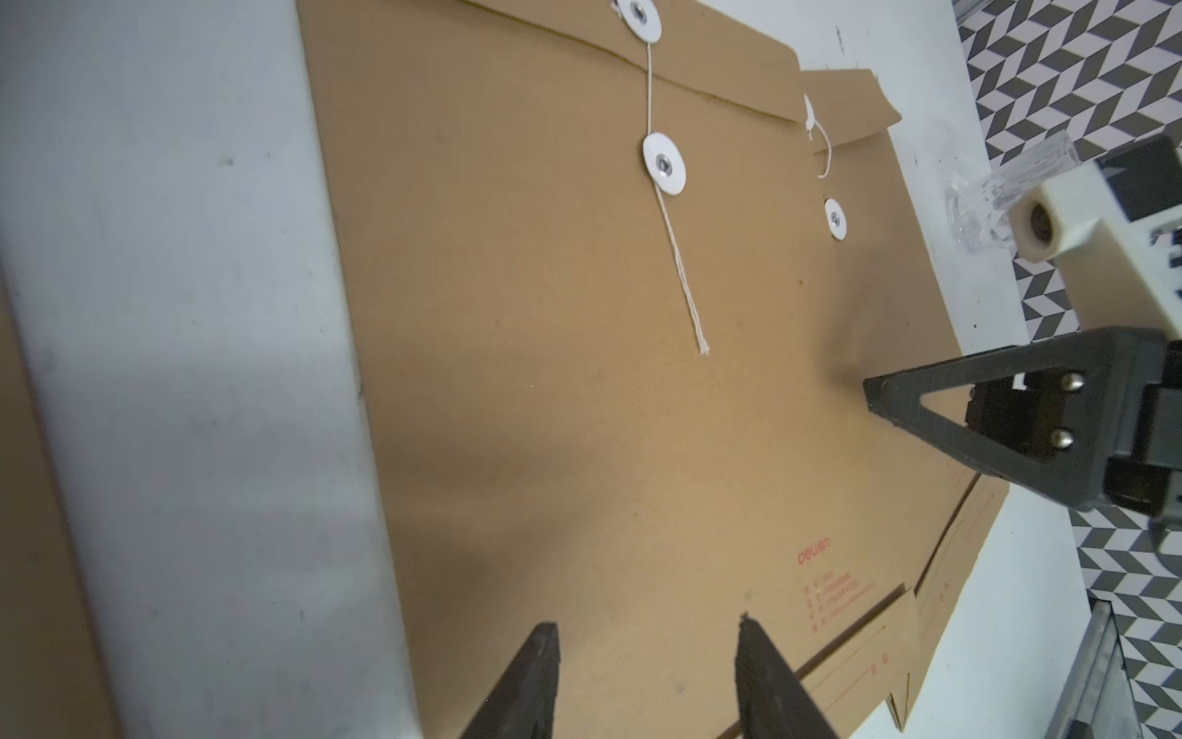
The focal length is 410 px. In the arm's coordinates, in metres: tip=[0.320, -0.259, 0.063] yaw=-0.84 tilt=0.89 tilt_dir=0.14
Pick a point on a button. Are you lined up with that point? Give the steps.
Button: pixel (662, 157)
Where the gripper would land if lowered straight down: (549, 596)
Offset right in the picture ≈ 0.043 m
Offset up in the picture ≈ 0.166 m
Picture right, in the arm's axes = (cos(yaw), sin(yaw)) = (cos(-0.84), sin(-0.84)) = (0.667, -0.745)
Picture up, in the arm's axes = (-sin(yaw), cos(yaw)) = (0.745, 0.667)
Move = offset right × picture right + offset up × picture up = 0.043 × (0.667, -0.745) + 0.166 × (0.745, 0.667) = (0.152, 0.079) m
New position = tip + move = (0.320, -0.259) + (0.152, 0.079) = (0.472, -0.180) m
Distance to move = √(0.152² + 0.079²) = 0.171 m
Lined up (within 0.02 m)? 0.171 ≥ 0.02, so no
